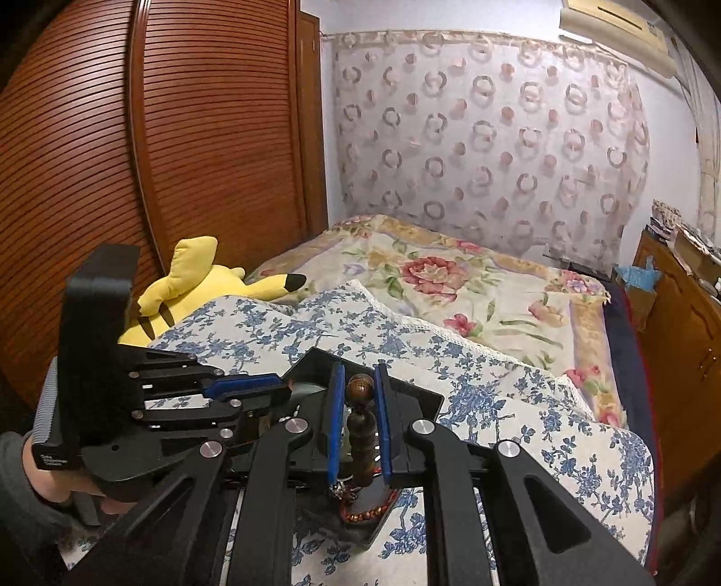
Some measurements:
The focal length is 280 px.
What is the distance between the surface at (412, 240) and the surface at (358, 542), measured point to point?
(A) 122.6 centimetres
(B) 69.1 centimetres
A
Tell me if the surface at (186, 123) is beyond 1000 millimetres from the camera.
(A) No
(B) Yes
A
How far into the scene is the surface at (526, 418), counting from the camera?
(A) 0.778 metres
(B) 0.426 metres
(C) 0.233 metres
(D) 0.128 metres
C
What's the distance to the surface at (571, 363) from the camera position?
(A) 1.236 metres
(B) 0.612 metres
B
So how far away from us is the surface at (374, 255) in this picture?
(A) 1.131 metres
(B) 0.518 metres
A
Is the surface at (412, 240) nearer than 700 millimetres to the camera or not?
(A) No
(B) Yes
A
